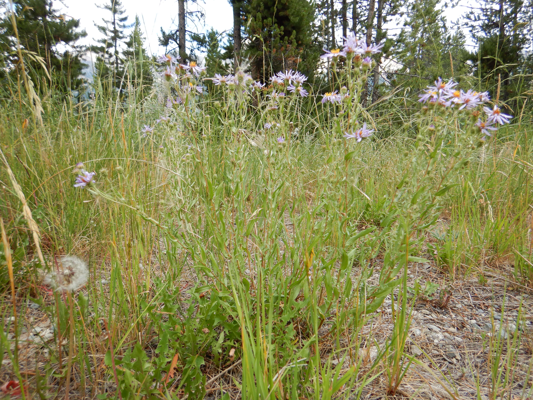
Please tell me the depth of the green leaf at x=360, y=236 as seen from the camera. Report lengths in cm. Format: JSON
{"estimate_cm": 46}
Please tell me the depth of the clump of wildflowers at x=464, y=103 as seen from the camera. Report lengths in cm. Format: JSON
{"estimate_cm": 44}
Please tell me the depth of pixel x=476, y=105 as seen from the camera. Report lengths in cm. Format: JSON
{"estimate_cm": 44}
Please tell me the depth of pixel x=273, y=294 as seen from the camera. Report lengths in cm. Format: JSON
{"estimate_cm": 53}
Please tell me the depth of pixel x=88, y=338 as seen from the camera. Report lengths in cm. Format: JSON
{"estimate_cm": 46}
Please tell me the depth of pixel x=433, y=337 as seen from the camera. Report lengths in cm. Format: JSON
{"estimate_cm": 53}
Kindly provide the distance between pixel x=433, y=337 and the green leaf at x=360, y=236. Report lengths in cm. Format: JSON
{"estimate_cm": 22}
